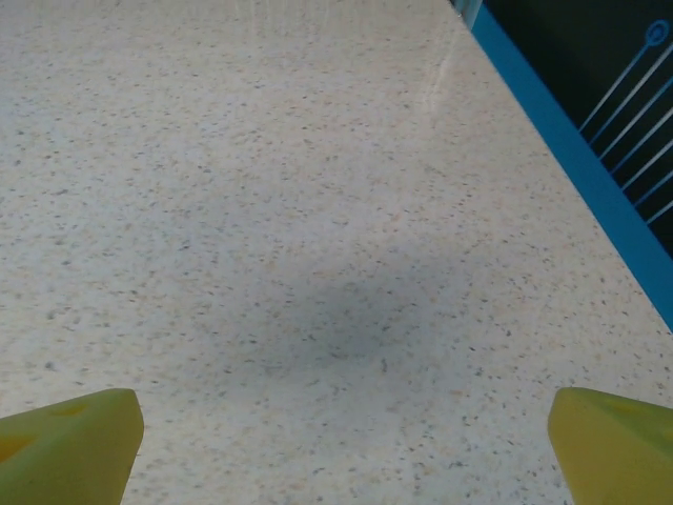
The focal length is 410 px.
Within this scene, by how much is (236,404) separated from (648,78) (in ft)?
1.26

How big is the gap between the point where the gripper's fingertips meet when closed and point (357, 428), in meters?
0.15

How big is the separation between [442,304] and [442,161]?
13.2cm

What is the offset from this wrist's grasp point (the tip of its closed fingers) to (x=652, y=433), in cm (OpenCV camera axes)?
(5.1, -0.5, -2.5)

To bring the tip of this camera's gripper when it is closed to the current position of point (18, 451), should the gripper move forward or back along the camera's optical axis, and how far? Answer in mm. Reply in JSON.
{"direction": "back", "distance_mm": 28}

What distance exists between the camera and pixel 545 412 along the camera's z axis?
242 mm

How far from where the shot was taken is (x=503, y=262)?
11.64 inches

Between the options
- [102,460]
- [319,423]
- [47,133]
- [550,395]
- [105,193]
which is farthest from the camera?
[47,133]

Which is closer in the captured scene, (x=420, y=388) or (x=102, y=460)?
(x=102, y=460)

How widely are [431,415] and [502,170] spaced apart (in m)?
0.21

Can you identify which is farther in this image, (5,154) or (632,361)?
(5,154)

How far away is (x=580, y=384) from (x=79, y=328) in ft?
1.01

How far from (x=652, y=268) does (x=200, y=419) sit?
0.34 meters

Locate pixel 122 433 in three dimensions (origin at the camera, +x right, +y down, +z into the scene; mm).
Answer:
(-46, 38, 88)

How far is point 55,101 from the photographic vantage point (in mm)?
337

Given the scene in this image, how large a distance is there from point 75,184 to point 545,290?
0.34m

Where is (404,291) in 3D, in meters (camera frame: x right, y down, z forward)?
(0.044, 0.024, 0.276)

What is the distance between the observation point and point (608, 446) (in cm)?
7.4

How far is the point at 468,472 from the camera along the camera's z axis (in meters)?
0.22

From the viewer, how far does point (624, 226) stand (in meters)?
0.33

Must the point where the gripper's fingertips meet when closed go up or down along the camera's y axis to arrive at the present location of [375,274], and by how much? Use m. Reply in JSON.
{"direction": "up", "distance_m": 0.023}

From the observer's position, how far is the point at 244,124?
1.127 ft

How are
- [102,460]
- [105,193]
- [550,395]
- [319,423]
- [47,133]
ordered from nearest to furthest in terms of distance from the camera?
[102,460] < [319,423] < [550,395] < [105,193] < [47,133]

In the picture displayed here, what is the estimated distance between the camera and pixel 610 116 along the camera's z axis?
356 millimetres

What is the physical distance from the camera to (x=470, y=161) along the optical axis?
1.135 ft

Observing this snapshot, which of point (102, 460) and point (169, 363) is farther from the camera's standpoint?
point (169, 363)

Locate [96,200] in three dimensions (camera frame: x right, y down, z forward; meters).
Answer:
(-0.172, -0.040, 0.291)
